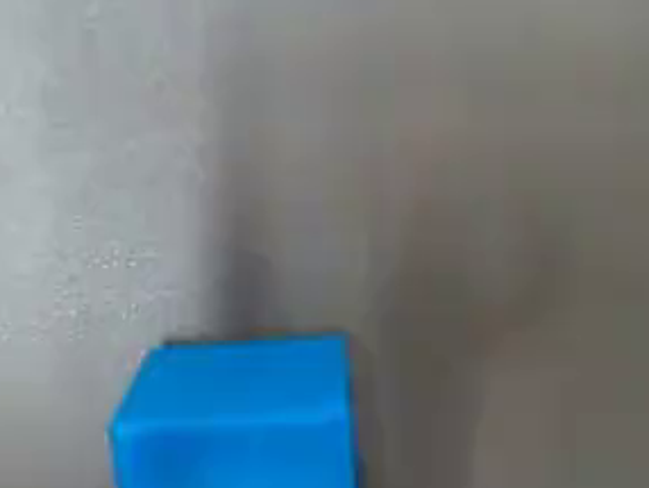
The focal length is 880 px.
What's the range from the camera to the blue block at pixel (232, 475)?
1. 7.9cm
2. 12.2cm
2

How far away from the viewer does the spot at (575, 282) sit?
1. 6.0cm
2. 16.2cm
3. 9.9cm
2

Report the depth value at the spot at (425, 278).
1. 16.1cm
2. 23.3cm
1

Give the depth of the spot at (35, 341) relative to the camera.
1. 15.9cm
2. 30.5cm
1

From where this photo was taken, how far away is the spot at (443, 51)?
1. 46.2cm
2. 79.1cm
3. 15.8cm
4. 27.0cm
3

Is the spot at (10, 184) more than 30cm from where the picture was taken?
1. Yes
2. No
2

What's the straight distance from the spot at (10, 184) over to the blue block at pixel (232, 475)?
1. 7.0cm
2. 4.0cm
1

